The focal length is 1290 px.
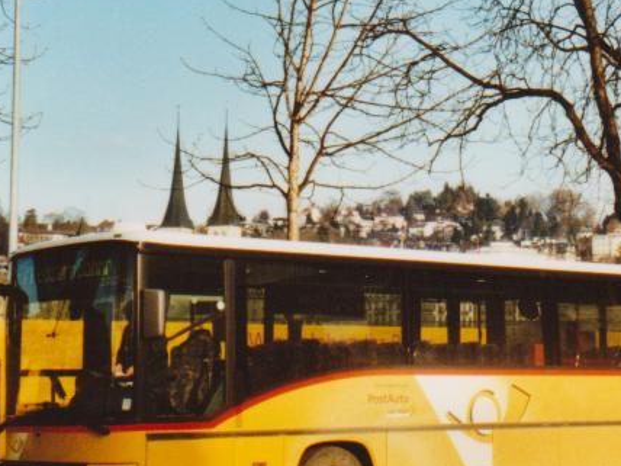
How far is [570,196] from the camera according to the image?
1000 inches

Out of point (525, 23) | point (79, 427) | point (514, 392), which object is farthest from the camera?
point (525, 23)

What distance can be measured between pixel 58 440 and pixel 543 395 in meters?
5.83

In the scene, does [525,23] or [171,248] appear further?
[525,23]

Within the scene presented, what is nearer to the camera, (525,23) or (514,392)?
(514,392)

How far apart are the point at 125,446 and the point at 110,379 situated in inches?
24.8

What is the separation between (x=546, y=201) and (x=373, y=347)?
25.5 m

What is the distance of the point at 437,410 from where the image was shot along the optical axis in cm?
1412

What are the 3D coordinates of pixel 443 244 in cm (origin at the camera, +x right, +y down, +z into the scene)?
(456, 40, 4420)

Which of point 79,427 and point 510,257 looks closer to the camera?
point 79,427

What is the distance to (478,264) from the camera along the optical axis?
14685 mm

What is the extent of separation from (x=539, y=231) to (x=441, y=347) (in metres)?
32.2

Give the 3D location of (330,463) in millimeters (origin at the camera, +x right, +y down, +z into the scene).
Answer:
(203, 2367, 13285)

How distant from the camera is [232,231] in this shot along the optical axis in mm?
23262

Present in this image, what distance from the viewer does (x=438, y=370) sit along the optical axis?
14200 millimetres

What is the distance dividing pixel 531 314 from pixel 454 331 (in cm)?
125

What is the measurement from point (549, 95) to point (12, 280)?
1122cm

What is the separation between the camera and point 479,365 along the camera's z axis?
1456 centimetres

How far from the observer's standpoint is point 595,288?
15.7 m

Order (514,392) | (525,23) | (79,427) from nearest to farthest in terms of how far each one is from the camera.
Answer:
(79,427) < (514,392) < (525,23)

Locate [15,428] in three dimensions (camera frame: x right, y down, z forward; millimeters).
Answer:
(-2863, 1905, 12808)

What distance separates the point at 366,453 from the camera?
13.7m

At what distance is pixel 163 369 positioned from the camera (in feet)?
40.0
